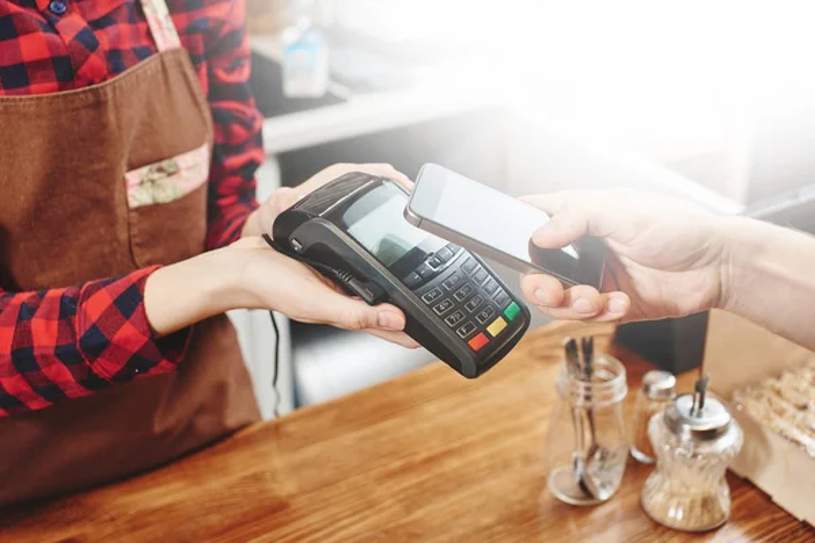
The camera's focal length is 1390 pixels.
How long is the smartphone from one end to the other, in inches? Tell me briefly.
5.6 in, roughly.

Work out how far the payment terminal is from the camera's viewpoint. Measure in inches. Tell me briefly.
Maybe 37.1 in.

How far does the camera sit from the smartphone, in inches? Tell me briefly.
About 37.7 in from the camera.

